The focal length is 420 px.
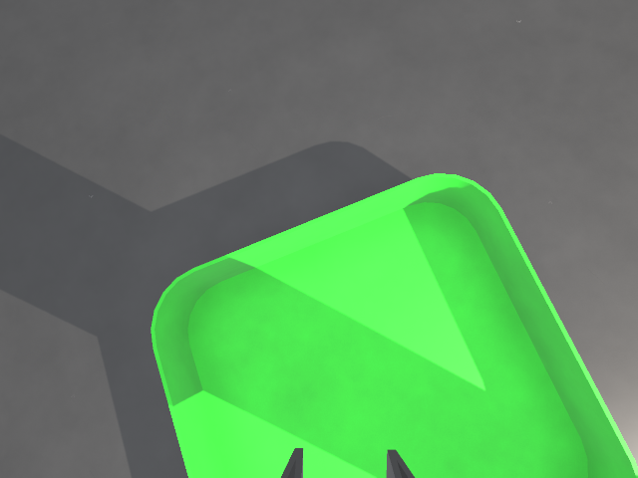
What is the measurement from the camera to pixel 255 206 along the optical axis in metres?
0.41

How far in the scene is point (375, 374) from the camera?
359 millimetres

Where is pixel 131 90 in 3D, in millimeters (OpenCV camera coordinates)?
(-201, -160, 451)

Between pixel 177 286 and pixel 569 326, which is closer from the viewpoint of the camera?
pixel 177 286

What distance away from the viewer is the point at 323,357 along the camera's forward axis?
367 mm

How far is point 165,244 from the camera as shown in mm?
407

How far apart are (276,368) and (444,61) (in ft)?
1.11

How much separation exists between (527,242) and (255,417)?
28.4cm

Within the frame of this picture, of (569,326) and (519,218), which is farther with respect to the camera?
(519,218)

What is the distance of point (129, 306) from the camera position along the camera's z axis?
0.40m

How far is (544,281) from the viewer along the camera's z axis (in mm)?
366

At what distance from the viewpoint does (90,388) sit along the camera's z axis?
0.38m

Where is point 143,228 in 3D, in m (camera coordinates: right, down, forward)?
(-0.173, -0.010, 0.413)

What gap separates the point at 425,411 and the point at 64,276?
35.8 cm

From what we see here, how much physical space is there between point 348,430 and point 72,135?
40.3cm

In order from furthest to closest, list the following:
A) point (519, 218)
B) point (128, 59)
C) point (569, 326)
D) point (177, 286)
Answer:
point (128, 59) > point (519, 218) > point (569, 326) > point (177, 286)

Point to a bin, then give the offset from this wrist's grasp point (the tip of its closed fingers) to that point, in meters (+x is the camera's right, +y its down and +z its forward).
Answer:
(382, 351), offset (0.046, 0.017, 0.221)

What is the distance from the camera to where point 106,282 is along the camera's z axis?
1.327 feet
